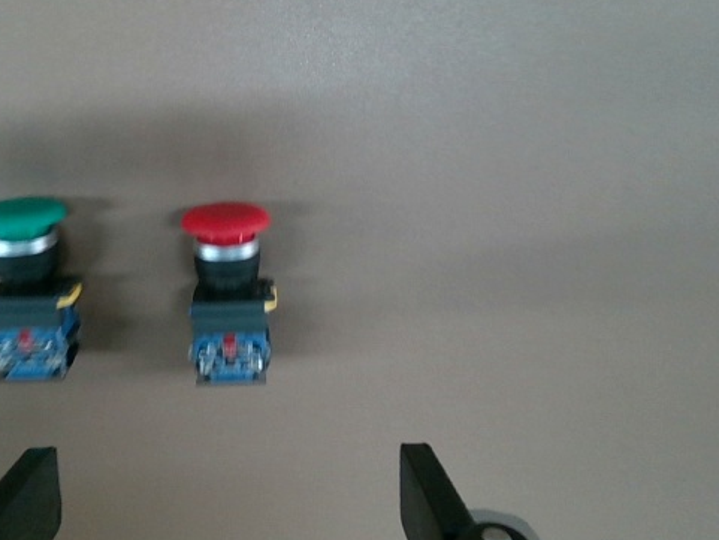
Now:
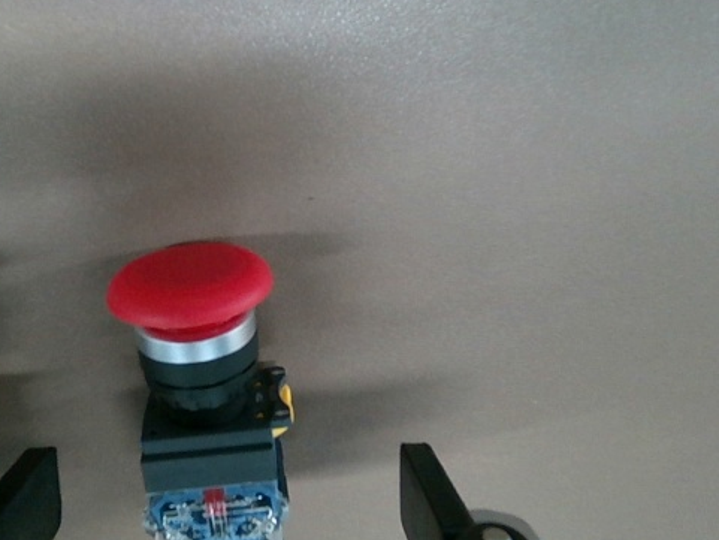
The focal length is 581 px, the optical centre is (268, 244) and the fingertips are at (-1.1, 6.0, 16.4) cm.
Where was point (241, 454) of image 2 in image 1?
[246, 315]
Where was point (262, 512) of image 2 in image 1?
[255, 355]
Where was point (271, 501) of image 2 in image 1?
[260, 348]
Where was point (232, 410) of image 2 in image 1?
[243, 292]
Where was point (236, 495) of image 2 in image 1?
[242, 341]
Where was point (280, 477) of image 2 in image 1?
[267, 333]
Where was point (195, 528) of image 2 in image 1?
[217, 362]
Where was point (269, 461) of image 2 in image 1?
[261, 321]
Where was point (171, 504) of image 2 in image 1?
[205, 344]
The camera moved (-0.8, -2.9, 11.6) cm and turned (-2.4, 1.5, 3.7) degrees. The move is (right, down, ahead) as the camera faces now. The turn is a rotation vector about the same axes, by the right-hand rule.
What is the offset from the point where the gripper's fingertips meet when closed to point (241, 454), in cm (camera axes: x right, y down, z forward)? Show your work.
Match in image 1: (246, 315)
Lens distortion: small
Without the rotation = (246, 315) rotated by (2.4, -1.5, -3.7) degrees = (235, 292)
Shift in y = 292 - 454 = -162 px
Pixels from centre = 292 - 244 = 48 px
Depth = (focal length · move down - pixels from centre · move ahead) / shift = (581 · (-2.9) - 48 · 11.6) / (-162) = (-1684.9 - 556.8) / (-162) = -2241.7 / (-162) = 13.8 cm
Right of the camera = (x - centre x) · depth / focal length = (241 - 268) · 13.8 / 581 = -0.6 cm
Down from the camera = (y - centre y) · depth / focal length = (454 - 244) · 13.8 / 581 = 5.0 cm
Offset = (right, down, depth) - fingertips = (-0.6, 5.0, 13.8) - (-1.1, 6.0, 16.4) = (0.5, -1.0, -2.6) cm
Between the fingers? maybe
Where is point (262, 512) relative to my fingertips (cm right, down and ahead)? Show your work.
Match in image 1: (255, 355)
Lens distortion: small
Without the rotation = (255, 355) rotated by (2.4, -1.5, -3.7) degrees = (246, 331)
Shift in y = 331 - 512 = -181 px
Pixels from centre = 331 - 244 = 87 px
Depth = (focal length · move down - pixels from centre · move ahead) / shift = (581 · (-2.9) - 87 · 11.6) / (-181) = (-1684.9 - 1009.2) / (-181) = -2694.1 / (-181) = 14.9 cm
Right of the camera = (x - centre x) · depth / focal length = (262 - 268) · 14.9 / 581 = -0.2 cm
Down from the camera = (y - centre y) · depth / focal length = (512 - 244) · 14.9 / 581 = 6.9 cm
Offset = (right, down, depth) - fingertips = (-0.2, 6.9, 14.9) - (-1.1, 6.0, 16.4) = (0.9, 0.9, -1.5) cm
Between the fingers? yes
